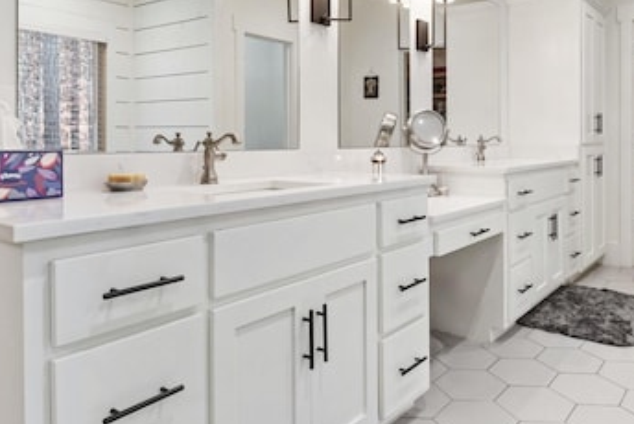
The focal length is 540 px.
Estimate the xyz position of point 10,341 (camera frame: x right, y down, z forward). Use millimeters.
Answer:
(-511, 213, 1043)

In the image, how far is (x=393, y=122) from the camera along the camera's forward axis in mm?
2644

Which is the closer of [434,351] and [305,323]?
[305,323]

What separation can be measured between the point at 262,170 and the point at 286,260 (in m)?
0.71

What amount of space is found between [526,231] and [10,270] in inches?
94.5

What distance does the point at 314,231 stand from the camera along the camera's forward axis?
1478 mm

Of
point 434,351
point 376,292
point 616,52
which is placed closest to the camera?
point 376,292

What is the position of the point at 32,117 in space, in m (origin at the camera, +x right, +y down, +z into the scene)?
(-0.73, -0.26, 1.52)

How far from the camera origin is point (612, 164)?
3967 millimetres

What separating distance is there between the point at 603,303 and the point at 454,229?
1547mm

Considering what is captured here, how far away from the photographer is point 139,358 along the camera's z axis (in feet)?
3.75

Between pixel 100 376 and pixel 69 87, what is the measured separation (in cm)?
85

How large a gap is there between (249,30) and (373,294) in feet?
3.41

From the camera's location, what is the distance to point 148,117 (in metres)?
1.73

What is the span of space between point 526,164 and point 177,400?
2200 mm

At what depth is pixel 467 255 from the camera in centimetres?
273

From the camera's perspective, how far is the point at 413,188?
184 cm

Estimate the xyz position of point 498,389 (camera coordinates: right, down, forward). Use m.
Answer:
(0.75, 0.72, 2.22)

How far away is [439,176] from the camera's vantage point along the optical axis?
9.18 ft

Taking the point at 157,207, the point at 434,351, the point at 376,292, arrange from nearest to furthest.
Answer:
the point at 157,207
the point at 376,292
the point at 434,351

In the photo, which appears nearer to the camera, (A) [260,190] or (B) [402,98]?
(A) [260,190]

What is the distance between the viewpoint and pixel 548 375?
2310mm
